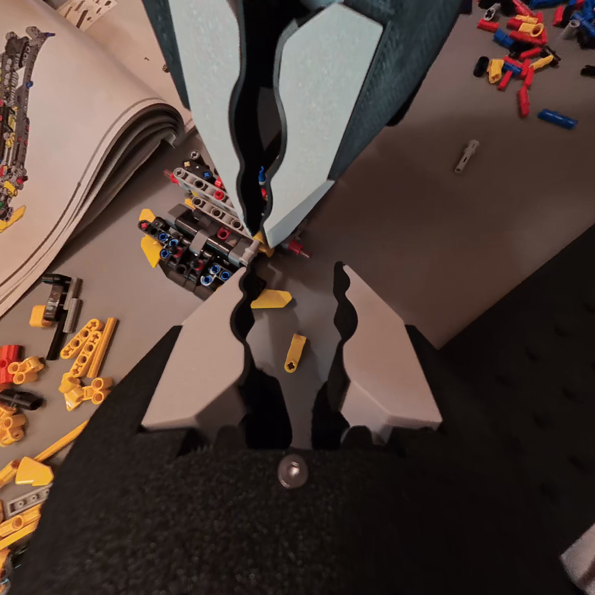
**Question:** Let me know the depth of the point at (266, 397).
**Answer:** 15.5 centimeters

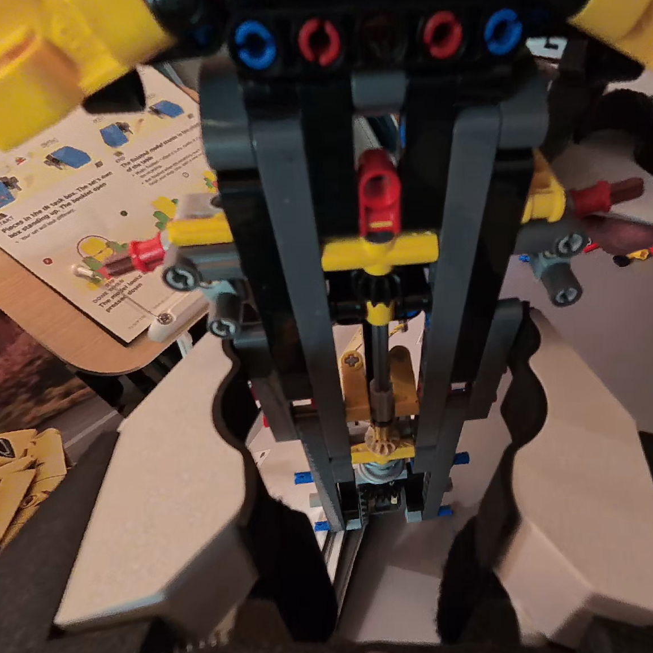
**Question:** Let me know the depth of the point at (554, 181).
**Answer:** 9.0 centimeters

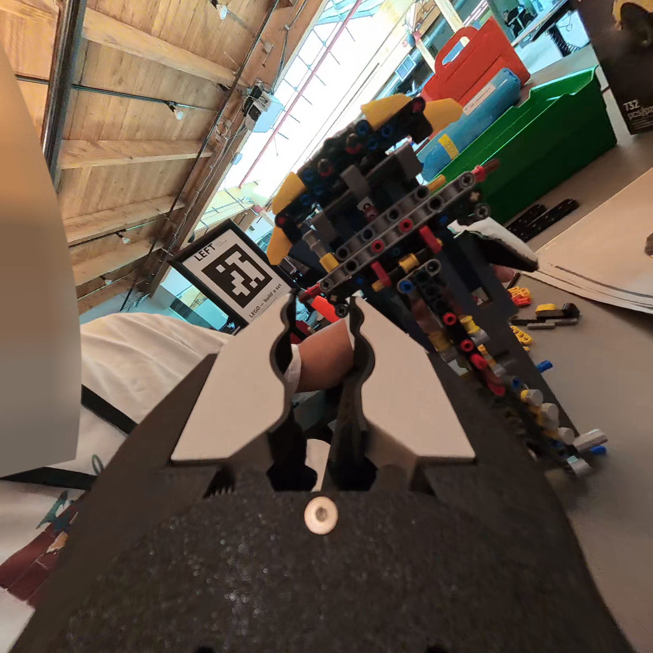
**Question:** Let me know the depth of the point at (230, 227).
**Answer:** 83.3 centimeters

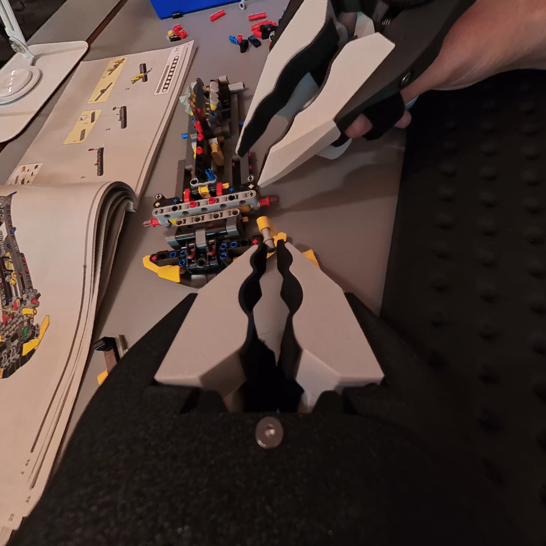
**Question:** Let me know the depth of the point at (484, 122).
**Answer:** 17.0 centimeters

